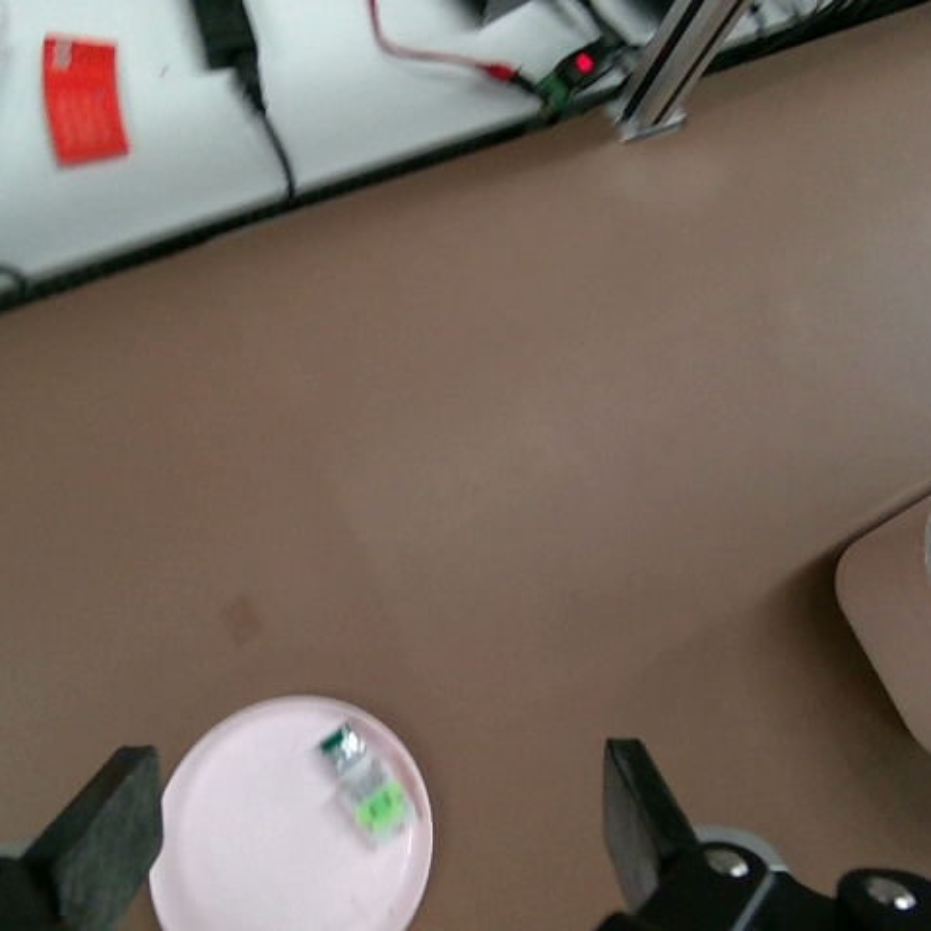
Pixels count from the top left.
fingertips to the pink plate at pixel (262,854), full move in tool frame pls left: 4.2 in, down: 8.8 in, forward: 12.7 in
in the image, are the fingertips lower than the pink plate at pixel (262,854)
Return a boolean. false
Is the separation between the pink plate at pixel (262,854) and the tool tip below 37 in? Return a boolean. true
